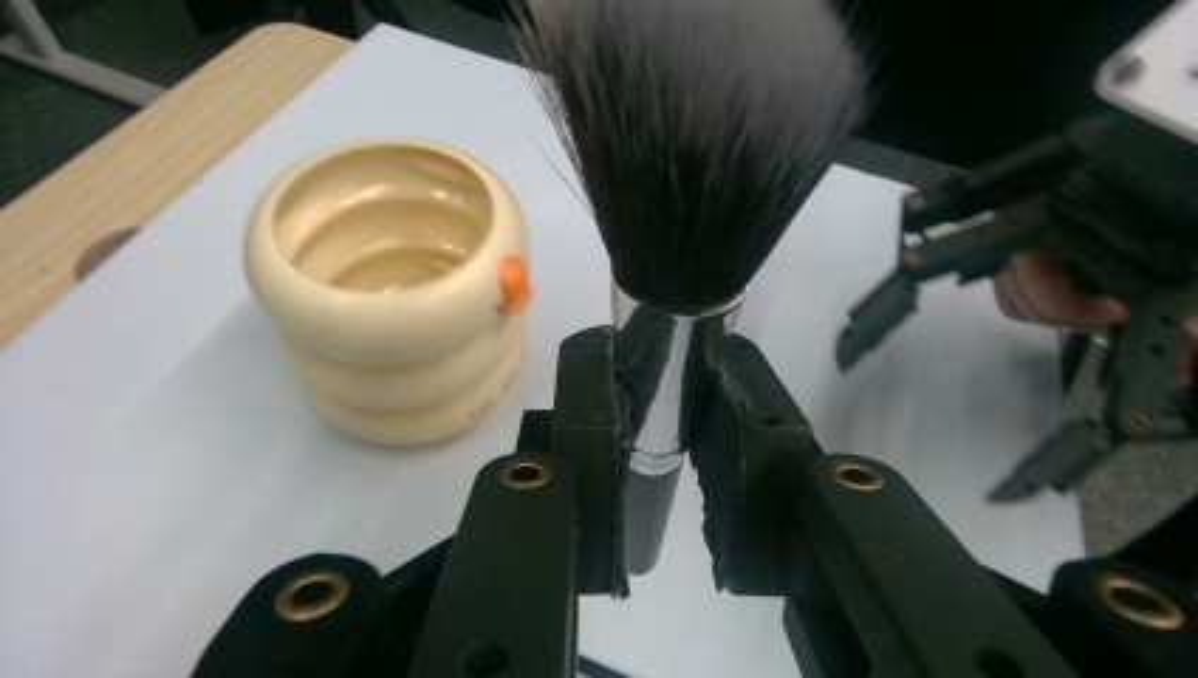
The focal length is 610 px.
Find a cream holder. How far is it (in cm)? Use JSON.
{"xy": [385, 233], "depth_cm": 27.3}
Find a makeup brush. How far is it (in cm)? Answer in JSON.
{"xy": [704, 91], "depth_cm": 6.1}
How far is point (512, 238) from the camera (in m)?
0.223
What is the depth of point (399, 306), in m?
0.197
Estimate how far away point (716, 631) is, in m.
0.243
